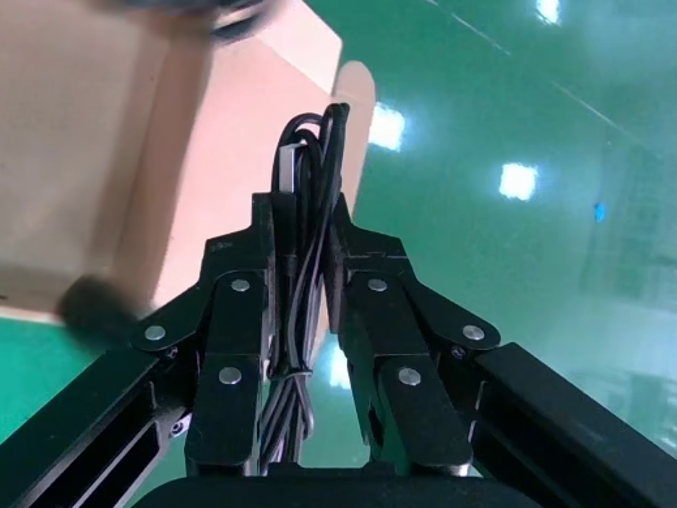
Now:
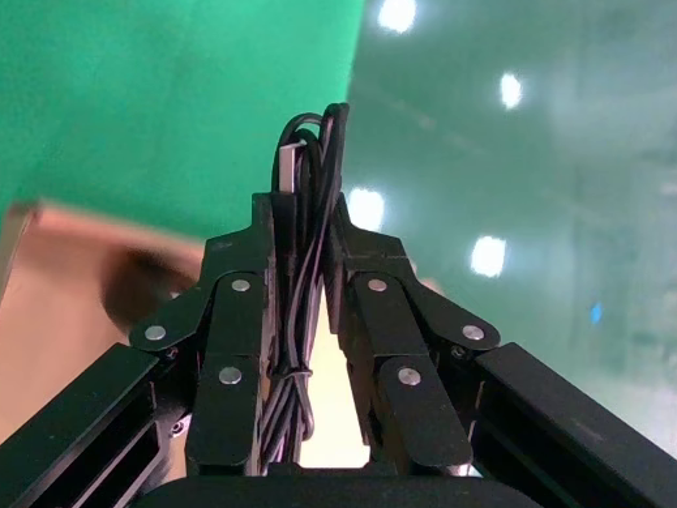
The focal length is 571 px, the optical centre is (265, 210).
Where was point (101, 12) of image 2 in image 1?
out of view
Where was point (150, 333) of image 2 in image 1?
on the gripper
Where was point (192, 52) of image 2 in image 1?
out of view
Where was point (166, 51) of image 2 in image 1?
out of view
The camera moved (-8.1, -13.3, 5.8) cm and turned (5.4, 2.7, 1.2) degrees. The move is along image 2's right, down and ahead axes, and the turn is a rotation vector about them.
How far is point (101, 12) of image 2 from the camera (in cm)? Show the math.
In image 1: out of view, so can't triangulate
Depth ≈ 31.2 cm
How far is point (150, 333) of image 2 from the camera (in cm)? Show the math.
In image 1: it moves with the camera, so can't triangulate
Depth ≈ 10.2 cm
